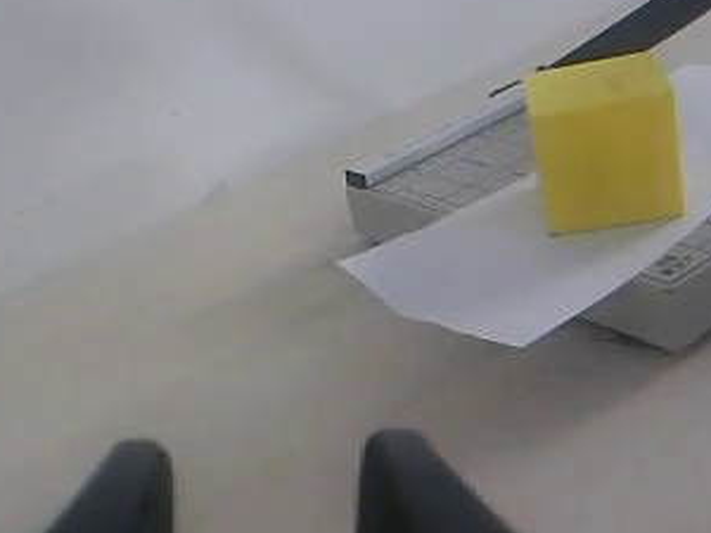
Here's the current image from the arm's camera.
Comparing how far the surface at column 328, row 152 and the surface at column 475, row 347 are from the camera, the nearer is the surface at column 475, row 347.
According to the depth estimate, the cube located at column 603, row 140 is 20.8 in from the camera.
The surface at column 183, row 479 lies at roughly 19.9 in from the camera.
